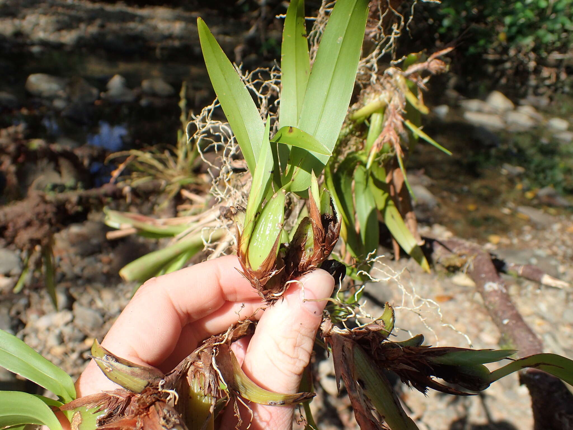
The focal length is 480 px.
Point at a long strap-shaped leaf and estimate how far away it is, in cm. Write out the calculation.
Location: (232, 97)
Edge pixels: (198, 18), (253, 170)
Size in the image = sqrt((253 - 198)^2 + (170 - 18)^2) = 162 px
Physical size ≈ 5.8 cm
Distance from the camera = focal length * physical size / size in the image = 480 * 5.8 / 162 = 17.2 cm
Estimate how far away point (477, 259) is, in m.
0.241
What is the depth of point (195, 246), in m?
0.242
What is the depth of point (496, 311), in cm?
22.3
